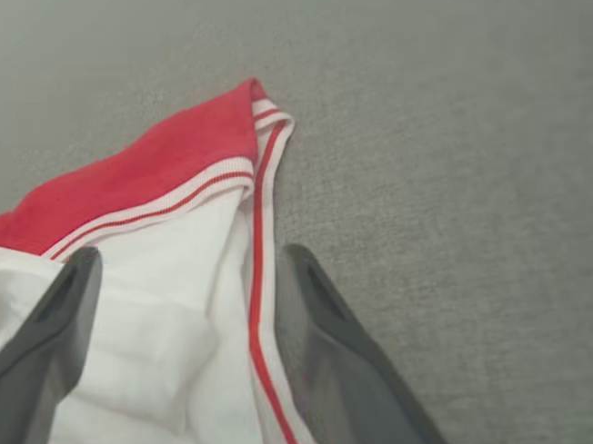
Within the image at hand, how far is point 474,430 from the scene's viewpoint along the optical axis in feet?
0.431

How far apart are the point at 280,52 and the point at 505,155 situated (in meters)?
0.151

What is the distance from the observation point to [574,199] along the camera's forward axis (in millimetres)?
168

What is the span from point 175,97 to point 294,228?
158 millimetres

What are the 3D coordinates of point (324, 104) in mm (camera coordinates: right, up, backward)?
(13, 59, -234)

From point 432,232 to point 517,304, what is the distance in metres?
0.035

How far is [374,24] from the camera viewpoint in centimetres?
26.6

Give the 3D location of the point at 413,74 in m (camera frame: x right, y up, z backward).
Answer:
(0.054, 0.071, -0.231)

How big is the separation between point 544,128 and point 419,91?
54 millimetres

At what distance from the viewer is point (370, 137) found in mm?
211

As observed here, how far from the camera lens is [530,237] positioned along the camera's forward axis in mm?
162

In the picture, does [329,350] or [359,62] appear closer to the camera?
[329,350]

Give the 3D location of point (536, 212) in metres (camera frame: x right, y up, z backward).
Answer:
(0.076, 0.003, -0.167)

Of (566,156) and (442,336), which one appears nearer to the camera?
(442,336)

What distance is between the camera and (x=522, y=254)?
0.159m

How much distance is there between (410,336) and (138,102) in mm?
250

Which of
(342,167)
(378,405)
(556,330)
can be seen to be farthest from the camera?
(342,167)

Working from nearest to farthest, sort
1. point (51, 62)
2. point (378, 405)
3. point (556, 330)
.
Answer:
point (378, 405) < point (556, 330) < point (51, 62)

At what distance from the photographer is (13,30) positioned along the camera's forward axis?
23.46 inches

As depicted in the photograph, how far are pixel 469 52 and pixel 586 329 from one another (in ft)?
0.457

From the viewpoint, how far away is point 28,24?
0.595 m

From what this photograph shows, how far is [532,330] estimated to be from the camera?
14.4 cm

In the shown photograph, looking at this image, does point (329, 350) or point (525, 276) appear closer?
point (329, 350)
